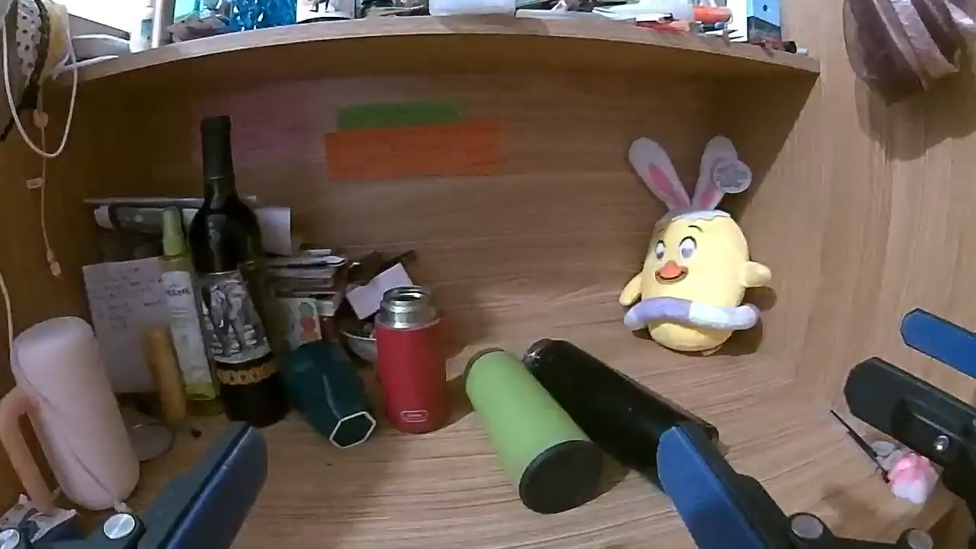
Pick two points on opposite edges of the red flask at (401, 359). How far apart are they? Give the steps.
Physical size ≈ 6.1 cm
Edges: (375, 361), (445, 357)
Apparent size = √((445 - 375)² + (361 - 357)²) = 70 px
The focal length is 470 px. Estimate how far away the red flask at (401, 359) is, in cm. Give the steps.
Depth = focal length · physical size / apparent size = 470 · 6.1 / 70 = 41.0 cm
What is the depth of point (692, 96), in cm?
56.6
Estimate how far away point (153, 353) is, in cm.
40.1
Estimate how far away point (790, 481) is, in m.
0.30
